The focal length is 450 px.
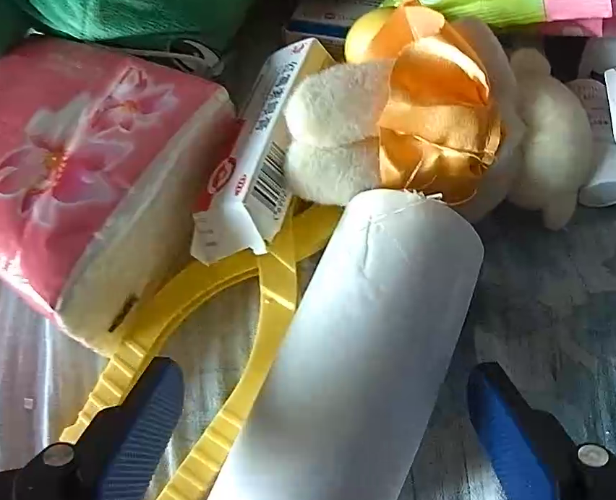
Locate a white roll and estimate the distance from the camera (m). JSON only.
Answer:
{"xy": [348, 387], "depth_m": 0.095}

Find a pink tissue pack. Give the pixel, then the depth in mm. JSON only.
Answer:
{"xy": [61, 170], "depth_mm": 115}

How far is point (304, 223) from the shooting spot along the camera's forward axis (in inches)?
5.53

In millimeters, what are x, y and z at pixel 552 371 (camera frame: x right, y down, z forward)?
(82, 42, 131)

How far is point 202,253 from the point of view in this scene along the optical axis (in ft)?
0.43

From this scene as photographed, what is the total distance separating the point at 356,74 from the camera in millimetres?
110

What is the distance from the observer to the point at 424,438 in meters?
0.13

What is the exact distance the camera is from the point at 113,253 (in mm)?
112

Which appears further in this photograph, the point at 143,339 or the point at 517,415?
the point at 143,339

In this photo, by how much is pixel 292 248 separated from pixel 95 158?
65 millimetres

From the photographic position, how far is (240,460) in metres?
0.09

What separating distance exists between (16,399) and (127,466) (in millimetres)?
92

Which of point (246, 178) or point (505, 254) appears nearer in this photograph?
point (246, 178)

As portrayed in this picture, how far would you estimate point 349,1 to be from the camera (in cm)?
18.5

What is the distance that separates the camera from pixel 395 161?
0.12 meters

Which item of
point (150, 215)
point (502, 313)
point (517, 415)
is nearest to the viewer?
point (517, 415)

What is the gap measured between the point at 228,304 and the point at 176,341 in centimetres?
2.2

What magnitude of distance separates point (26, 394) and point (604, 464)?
0.580 feet

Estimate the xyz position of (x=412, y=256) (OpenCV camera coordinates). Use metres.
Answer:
(0.025, 0.002, 0.105)
